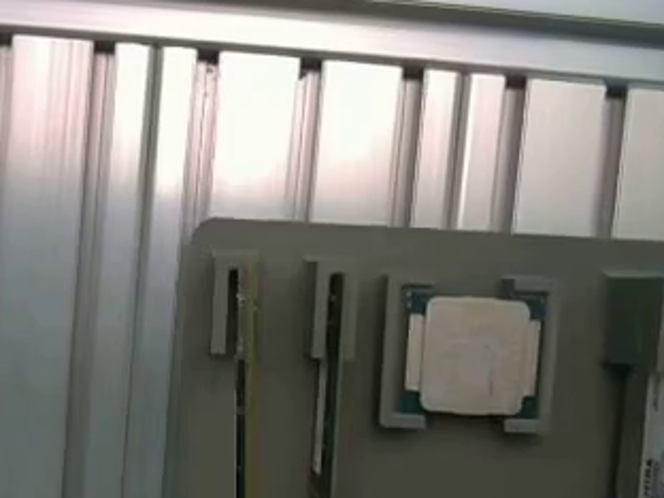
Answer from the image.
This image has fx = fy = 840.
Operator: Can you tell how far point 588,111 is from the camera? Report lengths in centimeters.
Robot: approximately 35.3 cm
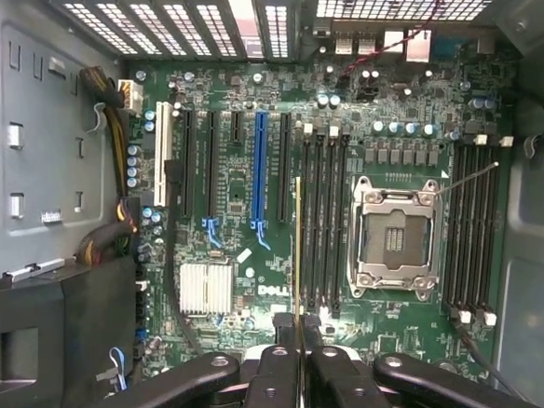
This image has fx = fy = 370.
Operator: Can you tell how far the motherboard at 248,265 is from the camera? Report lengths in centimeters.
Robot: approximately 31.7 cm
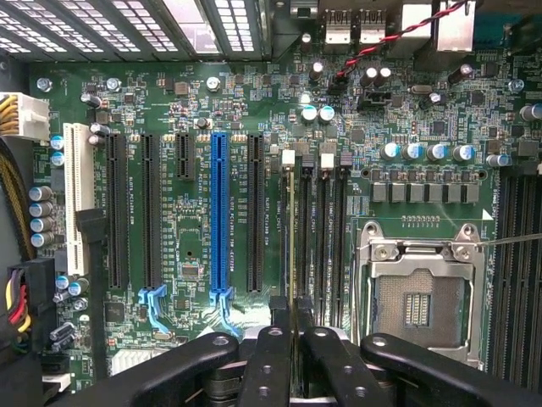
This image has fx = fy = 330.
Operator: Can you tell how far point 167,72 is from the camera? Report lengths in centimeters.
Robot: approximately 19.2 cm
